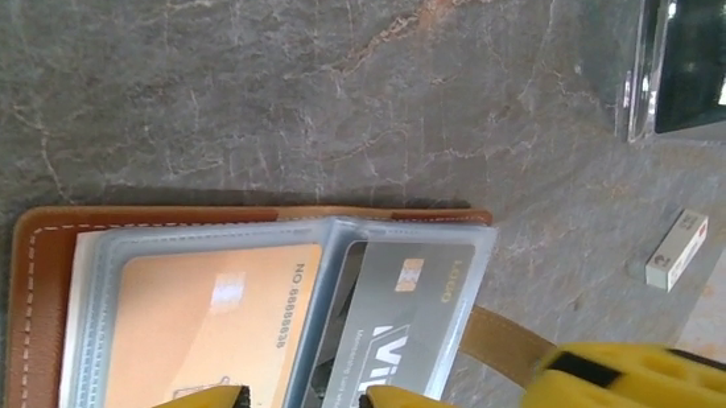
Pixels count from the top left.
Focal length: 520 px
[request] Please tell me the depth of the grey credit card at x=390, y=336 as seen from the camera.
[reply] Approximately 0.164 metres.
[request] What's the real length of the small white box, longest dimension?
[reply] Approximately 0.061 metres.
[request] The small white box at x=676, y=250 from the orange credit card at x=199, y=336, distance?
[reply] I get 0.383 metres.
[request] Find which of the small white box and the orange credit card at x=199, y=336 lies farther from the camera.
[reply] It would be the small white box.
